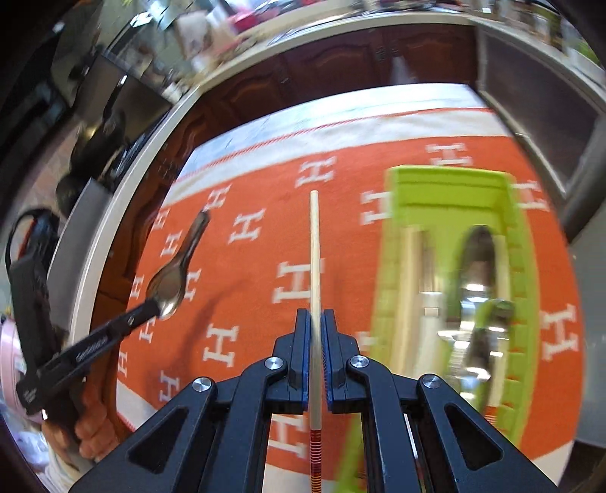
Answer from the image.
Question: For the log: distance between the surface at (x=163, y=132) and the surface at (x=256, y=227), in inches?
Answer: around 22.2in

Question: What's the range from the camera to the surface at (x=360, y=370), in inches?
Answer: around 3.0in

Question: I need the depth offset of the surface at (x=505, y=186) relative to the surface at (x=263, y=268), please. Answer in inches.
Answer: around -4.0in

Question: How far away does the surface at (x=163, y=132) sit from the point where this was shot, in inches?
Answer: around 20.4in

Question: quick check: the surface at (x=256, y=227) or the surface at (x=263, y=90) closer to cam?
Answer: the surface at (x=256, y=227)

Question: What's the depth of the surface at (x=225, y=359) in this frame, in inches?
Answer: around 8.8in

